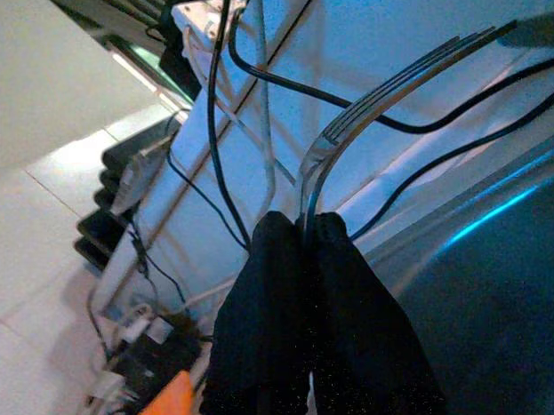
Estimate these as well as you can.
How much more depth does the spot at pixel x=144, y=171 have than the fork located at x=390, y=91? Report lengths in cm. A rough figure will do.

approx. 33 cm

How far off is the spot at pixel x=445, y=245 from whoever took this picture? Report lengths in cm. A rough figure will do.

approx. 26 cm

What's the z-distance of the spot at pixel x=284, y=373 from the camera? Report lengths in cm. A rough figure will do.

approx. 6 cm

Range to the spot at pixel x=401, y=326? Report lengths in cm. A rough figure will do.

approx. 6 cm

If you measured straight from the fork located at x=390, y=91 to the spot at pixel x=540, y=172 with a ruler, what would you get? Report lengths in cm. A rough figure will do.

approx. 19 cm

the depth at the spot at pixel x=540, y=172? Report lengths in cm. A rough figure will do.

approx. 22 cm

